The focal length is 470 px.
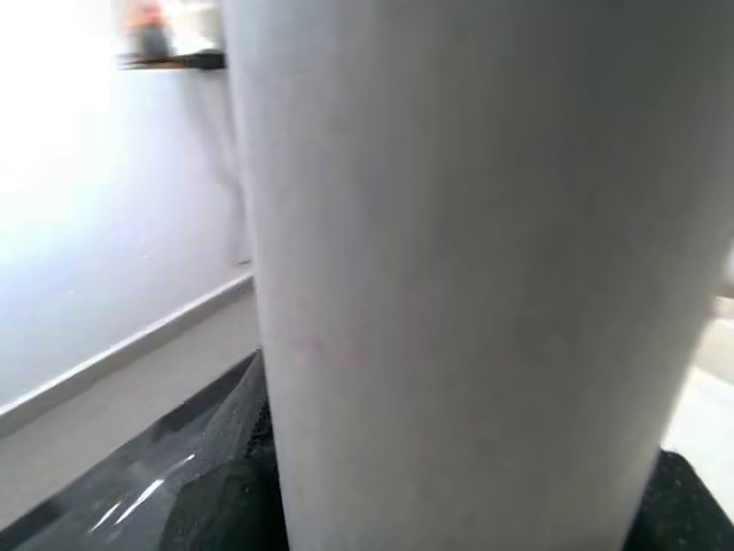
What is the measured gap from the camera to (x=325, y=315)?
4.9 cm

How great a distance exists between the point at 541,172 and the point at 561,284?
0.037 feet

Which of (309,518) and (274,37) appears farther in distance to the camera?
(309,518)

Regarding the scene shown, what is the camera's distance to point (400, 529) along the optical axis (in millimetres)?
61

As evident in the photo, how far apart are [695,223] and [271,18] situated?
0.144 feet

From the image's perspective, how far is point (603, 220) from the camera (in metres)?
0.042

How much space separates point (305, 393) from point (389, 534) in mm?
23

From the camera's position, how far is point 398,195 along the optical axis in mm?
42

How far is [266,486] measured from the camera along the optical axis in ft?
0.206

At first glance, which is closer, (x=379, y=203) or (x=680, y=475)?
(x=379, y=203)

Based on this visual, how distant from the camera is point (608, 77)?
38mm

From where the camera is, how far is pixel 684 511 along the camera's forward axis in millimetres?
63

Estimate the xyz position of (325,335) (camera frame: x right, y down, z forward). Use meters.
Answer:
(-0.005, 0.007, 0.050)

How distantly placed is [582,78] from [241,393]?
0.202 ft

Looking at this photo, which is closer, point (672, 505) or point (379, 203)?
point (379, 203)

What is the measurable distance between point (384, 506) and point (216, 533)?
0.021m

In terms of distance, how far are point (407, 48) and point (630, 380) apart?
0.141ft

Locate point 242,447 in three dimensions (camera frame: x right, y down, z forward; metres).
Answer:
(-0.018, 0.024, 0.064)

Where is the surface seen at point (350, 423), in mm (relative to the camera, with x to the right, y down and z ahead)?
(-2, 17, 55)

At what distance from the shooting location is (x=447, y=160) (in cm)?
4.0

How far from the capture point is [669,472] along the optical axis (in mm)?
67
